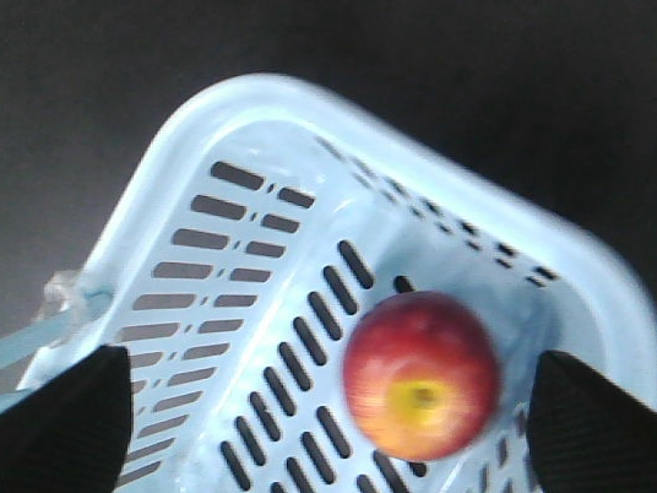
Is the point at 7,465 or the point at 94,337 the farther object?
the point at 94,337

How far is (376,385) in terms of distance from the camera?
0.289 meters

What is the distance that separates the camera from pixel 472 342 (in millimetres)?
276

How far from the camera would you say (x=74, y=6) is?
1.458 ft

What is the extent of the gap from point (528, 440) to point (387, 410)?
169 mm

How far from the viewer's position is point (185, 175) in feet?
0.781

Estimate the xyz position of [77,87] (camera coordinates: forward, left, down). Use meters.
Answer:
(0.439, 0.178, -0.113)

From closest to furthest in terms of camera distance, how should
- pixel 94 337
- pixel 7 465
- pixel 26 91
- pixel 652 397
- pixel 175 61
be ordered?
pixel 7 465, pixel 652 397, pixel 94 337, pixel 175 61, pixel 26 91

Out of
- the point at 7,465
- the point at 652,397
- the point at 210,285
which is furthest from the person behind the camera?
the point at 210,285

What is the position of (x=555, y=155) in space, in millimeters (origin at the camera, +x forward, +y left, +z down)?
(333, -125, -50)

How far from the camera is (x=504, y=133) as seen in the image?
34.3cm

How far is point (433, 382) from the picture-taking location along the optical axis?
0.278 m

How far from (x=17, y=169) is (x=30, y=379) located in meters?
0.268

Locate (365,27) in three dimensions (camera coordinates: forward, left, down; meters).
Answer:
(0.375, -0.023, -0.135)

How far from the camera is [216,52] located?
1.333ft

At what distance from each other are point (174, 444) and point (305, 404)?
78 millimetres

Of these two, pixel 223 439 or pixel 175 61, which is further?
pixel 175 61

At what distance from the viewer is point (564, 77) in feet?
1.098

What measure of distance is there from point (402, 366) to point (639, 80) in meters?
0.198

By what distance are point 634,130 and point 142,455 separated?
12.38 inches

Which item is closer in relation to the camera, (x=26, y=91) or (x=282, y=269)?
(x=282, y=269)

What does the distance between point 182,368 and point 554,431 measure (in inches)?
9.18

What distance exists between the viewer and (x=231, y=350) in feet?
1.135
